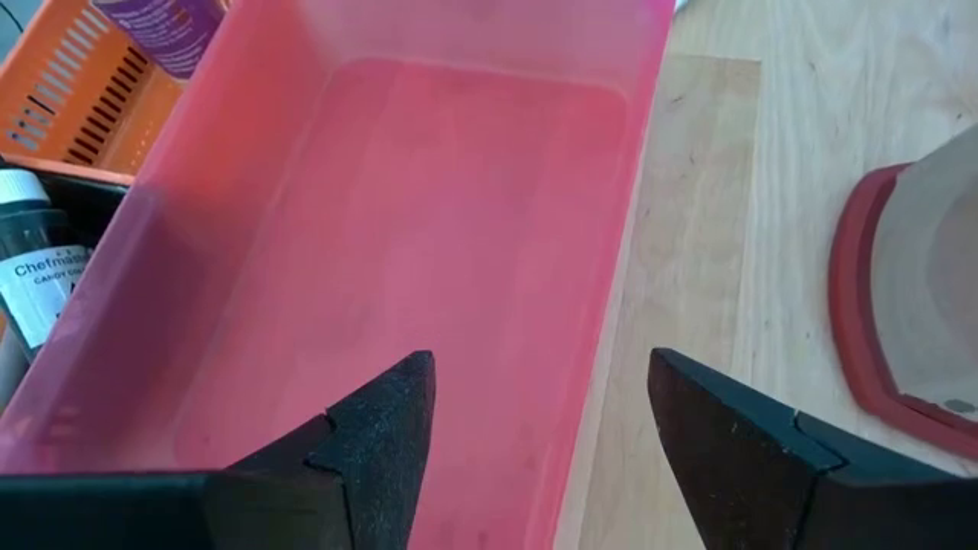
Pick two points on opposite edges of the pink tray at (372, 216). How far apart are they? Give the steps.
Actual span ≈ 19.8 cm
Edge pixels: (129, 197), (608, 286)
Span in the image = √((608 - 129)² + (286 - 197)²) = 487 px
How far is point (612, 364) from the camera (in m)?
0.207
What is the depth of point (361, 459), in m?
0.064
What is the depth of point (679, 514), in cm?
18.5
